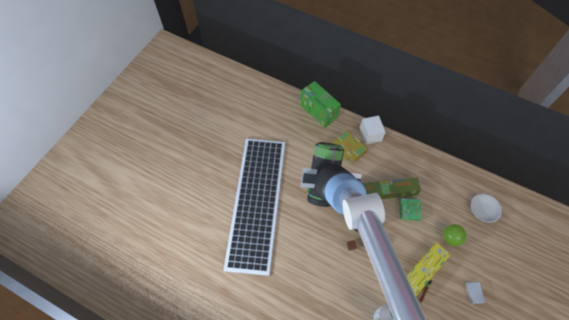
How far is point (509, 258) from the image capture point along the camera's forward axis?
1.19 metres

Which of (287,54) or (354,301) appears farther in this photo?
(287,54)

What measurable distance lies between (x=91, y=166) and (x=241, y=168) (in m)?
0.48

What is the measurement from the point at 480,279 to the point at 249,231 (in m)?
0.68

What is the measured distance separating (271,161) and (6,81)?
75.9cm

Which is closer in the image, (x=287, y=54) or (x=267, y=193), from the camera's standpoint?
(x=267, y=193)

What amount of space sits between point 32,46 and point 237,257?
2.642 ft

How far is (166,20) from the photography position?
6.429 feet

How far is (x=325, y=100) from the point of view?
135.1 cm

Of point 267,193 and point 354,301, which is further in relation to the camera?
point 267,193

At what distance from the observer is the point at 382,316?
3.332 ft

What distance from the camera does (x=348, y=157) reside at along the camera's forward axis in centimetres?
132.2

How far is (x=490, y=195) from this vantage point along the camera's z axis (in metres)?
1.28

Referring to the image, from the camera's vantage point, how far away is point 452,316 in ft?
3.67

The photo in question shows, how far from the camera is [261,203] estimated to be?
1255 millimetres

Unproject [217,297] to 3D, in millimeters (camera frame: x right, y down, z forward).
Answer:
(-186, 381, 1144)

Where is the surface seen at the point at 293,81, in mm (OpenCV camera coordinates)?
(41, -353, 1855)
